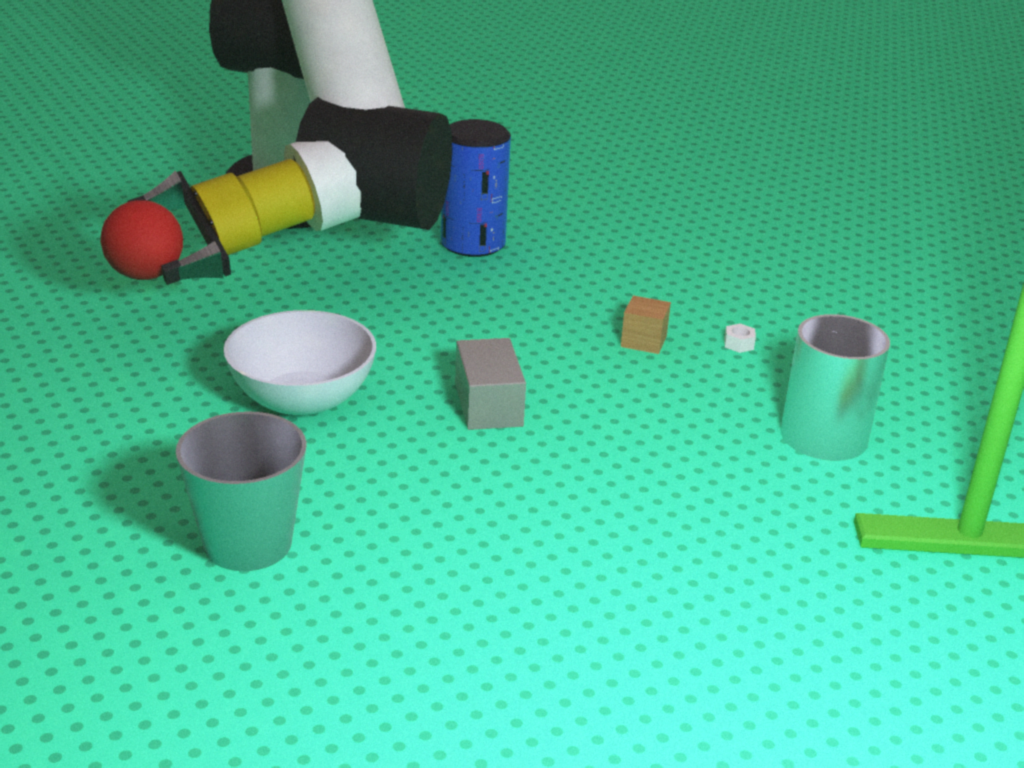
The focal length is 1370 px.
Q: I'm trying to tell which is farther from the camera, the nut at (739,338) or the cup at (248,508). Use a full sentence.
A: Of the nut at (739,338) and the cup at (248,508), the one sitting further away is the nut.
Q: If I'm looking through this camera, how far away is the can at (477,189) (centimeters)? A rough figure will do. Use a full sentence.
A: In camera coordinates, the can at (477,189) has a depth of 132 cm.
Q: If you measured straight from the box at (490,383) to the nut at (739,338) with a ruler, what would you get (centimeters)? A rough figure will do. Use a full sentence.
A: Measured point to point, the box at (490,383) and the nut at (739,338) are 26 cm apart.
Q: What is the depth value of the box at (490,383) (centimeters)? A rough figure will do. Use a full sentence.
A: The camera depth at the box at (490,383) is 108 cm.
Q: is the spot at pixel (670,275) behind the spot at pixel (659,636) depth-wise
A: Yes.
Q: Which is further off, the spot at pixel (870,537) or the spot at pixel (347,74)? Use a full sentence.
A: From the camera's viewpoint, the farther of the spot at pixel (870,537) and the spot at pixel (347,74) is the spot at pixel (347,74).
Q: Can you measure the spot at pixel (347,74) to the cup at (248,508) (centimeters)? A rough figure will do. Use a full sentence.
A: The spot at pixel (347,74) and the cup at (248,508) are 47 cm apart.
